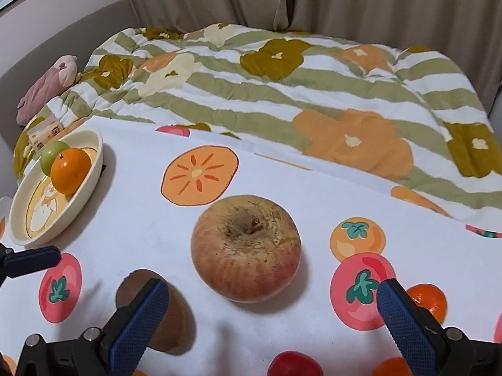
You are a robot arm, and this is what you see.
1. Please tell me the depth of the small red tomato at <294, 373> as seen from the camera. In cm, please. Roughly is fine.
12 cm
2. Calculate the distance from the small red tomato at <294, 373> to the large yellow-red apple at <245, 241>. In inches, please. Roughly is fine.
3 in
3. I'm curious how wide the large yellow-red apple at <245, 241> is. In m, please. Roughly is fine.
0.07 m
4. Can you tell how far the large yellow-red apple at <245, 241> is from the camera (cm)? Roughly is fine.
13 cm
